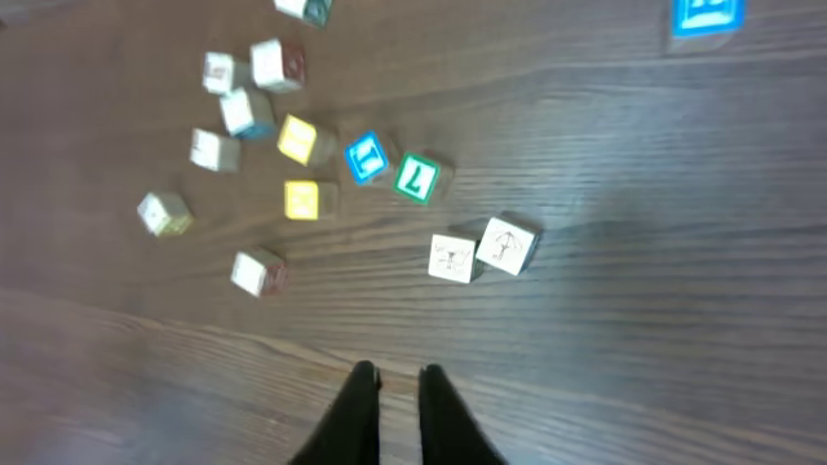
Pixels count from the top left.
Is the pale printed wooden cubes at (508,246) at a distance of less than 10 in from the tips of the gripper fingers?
yep

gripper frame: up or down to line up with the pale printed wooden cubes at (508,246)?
down

